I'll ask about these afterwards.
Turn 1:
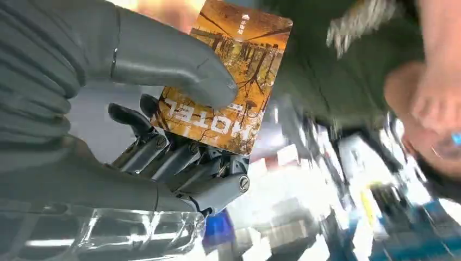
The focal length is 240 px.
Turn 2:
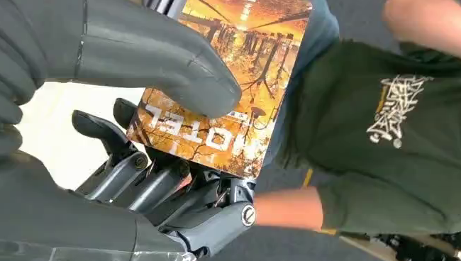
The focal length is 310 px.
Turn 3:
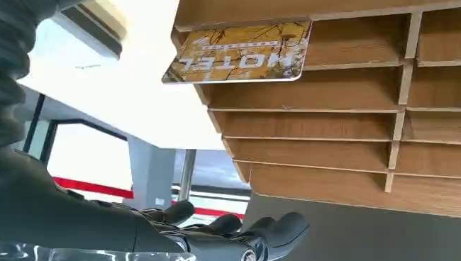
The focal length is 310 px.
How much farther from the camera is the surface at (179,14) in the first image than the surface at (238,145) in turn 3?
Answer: 0.277 m
